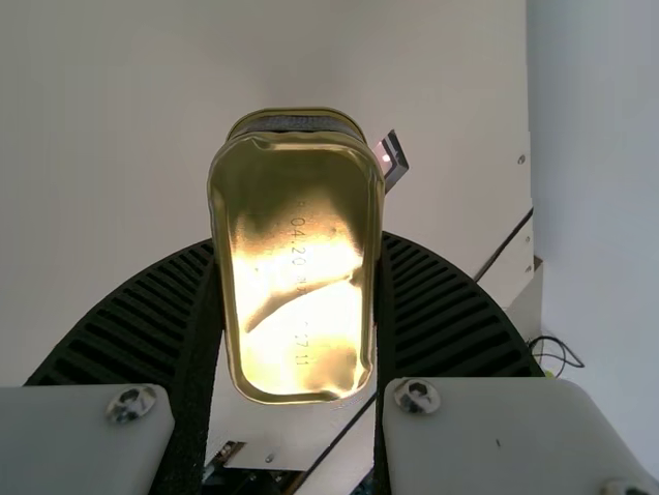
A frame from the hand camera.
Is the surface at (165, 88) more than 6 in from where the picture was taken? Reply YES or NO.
YES.
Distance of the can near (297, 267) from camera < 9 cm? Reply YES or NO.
NO.
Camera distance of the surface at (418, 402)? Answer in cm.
Somewhere near 6.5 cm.
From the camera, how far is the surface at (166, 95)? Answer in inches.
I'd say 9.4 in.
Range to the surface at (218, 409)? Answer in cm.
44.0 cm.
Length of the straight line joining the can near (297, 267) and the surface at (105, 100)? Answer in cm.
approx 17.7 cm
